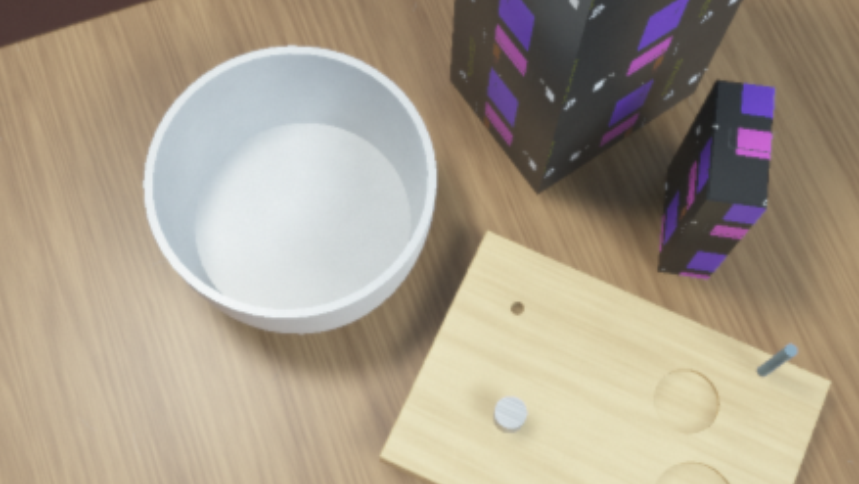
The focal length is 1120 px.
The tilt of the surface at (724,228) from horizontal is 90 degrees.
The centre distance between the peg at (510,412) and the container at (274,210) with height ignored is 110 millimetres.
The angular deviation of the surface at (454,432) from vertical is 90 degrees.
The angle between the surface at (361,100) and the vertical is 7 degrees.
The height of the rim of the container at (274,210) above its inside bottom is 45 millimetres.
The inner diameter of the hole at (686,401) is 24 millimetres.
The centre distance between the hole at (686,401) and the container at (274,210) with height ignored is 158 millimetres.
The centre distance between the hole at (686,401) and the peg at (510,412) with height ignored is 64 millimetres.
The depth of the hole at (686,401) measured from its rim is 3 millimetres.
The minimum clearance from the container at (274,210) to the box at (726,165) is 87 millimetres.
